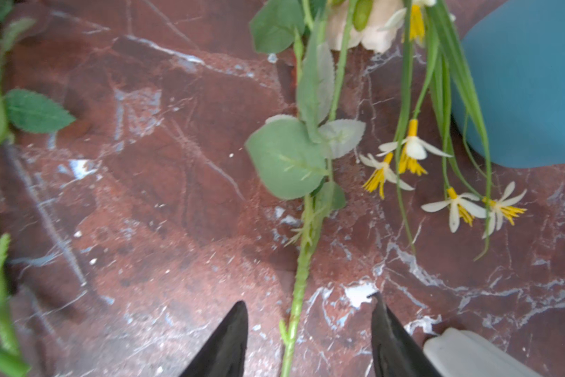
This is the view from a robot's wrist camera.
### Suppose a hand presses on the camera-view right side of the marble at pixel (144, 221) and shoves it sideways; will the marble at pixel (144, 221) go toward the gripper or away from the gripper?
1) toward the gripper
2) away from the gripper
2

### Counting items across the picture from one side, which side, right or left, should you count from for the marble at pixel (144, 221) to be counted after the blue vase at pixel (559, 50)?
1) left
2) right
2

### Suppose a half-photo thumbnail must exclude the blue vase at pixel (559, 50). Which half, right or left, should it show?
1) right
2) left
2

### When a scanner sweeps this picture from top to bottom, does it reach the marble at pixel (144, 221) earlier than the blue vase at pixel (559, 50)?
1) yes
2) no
2

